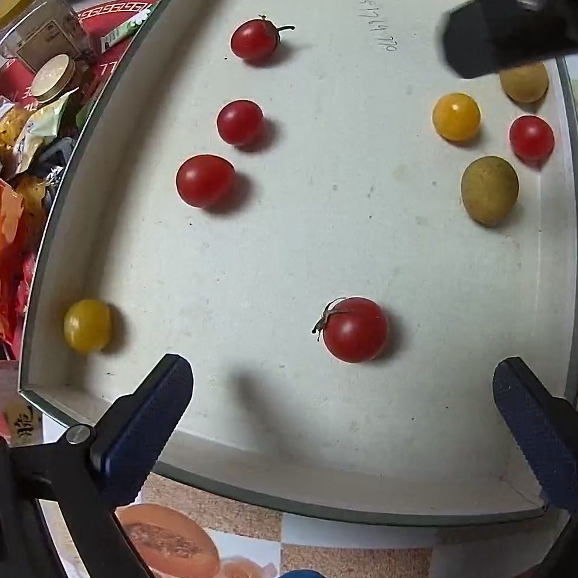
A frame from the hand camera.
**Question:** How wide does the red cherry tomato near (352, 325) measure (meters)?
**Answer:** 0.023 meters

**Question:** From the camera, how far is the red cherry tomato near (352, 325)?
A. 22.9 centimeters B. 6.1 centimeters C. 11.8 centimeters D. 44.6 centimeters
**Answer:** C

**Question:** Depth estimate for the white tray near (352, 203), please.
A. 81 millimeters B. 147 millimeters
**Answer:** B

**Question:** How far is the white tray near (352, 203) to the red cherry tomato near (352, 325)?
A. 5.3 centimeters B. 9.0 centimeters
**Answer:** A

